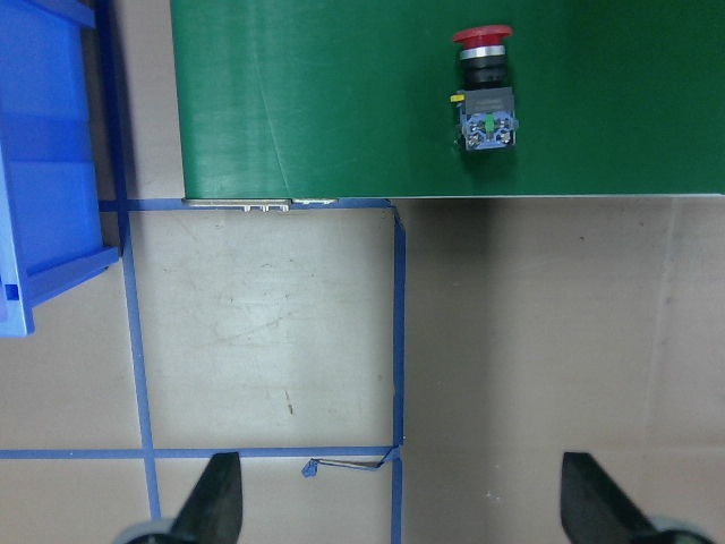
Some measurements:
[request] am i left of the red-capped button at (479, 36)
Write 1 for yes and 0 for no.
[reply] 1
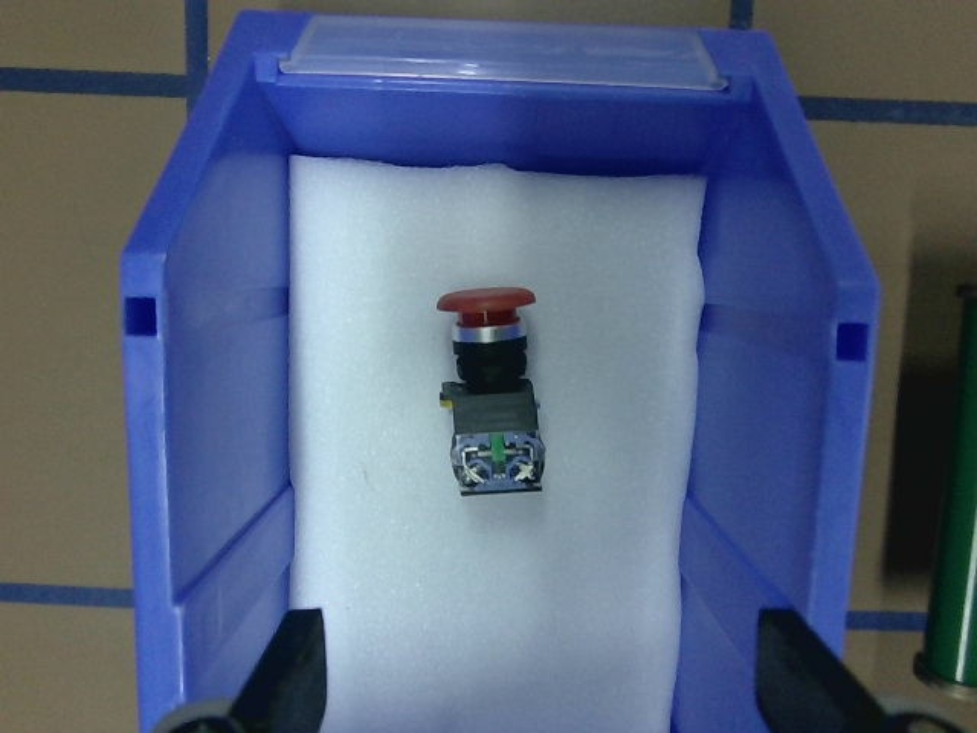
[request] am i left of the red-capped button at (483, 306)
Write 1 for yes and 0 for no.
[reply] 0
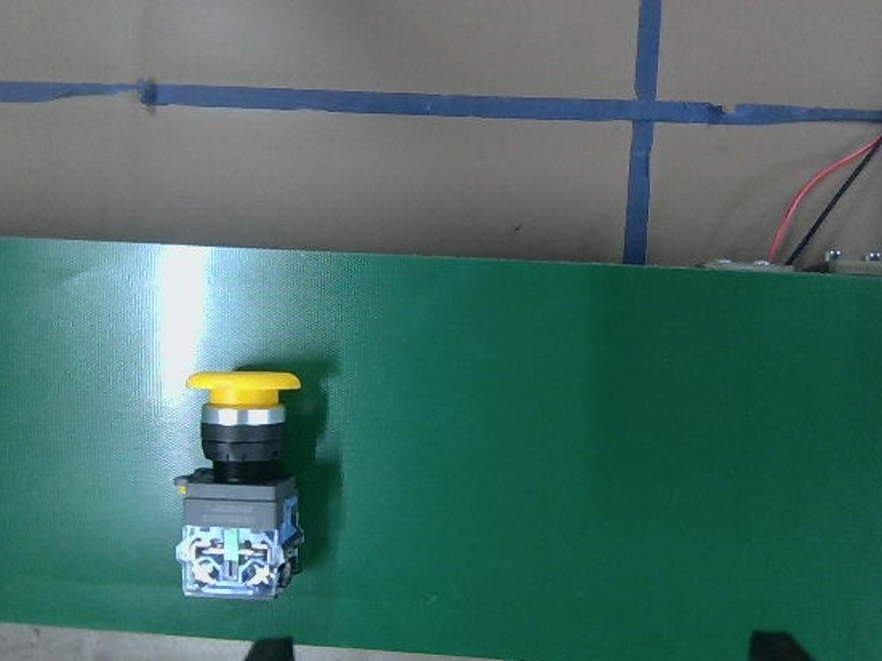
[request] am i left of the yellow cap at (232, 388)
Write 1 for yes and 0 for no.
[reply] 0
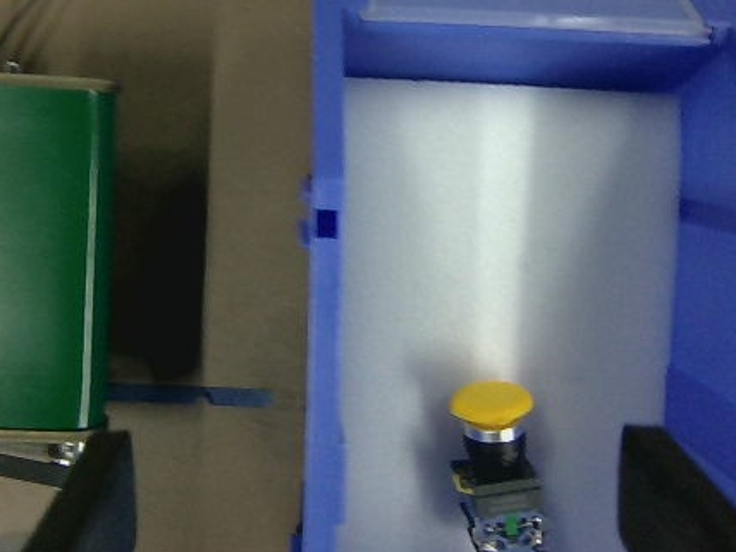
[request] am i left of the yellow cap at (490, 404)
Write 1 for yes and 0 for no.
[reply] 1
